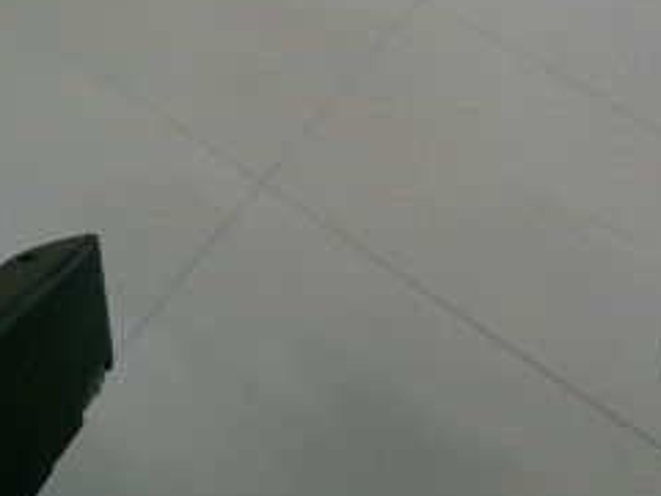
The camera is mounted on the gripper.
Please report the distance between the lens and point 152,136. Around 18.6 centimeters.
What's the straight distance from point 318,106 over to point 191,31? About 5.2 centimeters.
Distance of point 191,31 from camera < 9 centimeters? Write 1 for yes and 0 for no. 0
